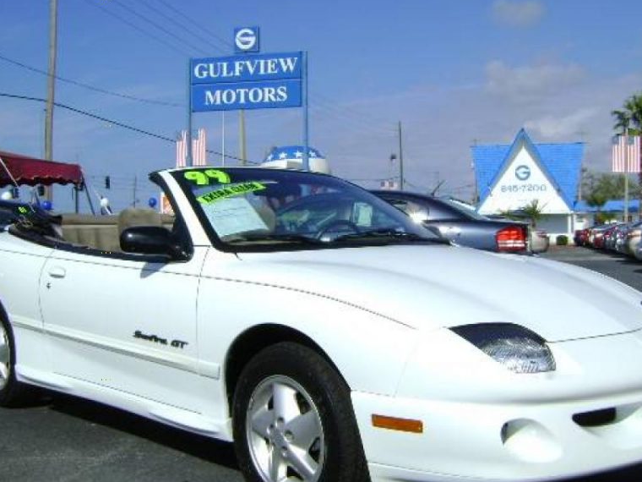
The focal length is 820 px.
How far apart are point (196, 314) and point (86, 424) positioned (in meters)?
1.64

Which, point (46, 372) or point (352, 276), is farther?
point (46, 372)

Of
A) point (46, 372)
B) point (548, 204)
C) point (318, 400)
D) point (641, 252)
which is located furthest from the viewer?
point (548, 204)

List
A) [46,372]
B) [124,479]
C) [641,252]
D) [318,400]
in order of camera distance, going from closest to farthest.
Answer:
[318,400] < [124,479] < [46,372] < [641,252]

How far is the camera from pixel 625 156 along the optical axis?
46.2 meters

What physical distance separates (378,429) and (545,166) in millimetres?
52063

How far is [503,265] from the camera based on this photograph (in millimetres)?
3746

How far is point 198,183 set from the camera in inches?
166

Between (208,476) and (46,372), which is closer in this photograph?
(208,476)

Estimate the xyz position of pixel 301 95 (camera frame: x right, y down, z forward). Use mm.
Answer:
(-447, -3298, 18628)

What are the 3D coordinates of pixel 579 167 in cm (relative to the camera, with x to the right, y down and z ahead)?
(1717, -484, 5404)

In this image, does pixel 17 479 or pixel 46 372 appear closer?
pixel 17 479

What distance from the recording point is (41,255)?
16.0 ft

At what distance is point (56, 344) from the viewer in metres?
4.61

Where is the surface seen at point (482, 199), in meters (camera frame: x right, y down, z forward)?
(10.57, -2.67, 53.31)

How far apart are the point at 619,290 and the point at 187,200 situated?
6.91 ft

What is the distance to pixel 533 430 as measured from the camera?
280 centimetres

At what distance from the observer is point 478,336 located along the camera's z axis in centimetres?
290

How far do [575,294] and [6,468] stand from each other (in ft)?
9.31

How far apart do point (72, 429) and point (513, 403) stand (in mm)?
2931

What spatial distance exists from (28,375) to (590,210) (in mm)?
76475

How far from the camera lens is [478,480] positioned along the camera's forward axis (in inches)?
109

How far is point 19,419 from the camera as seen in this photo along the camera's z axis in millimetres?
5034
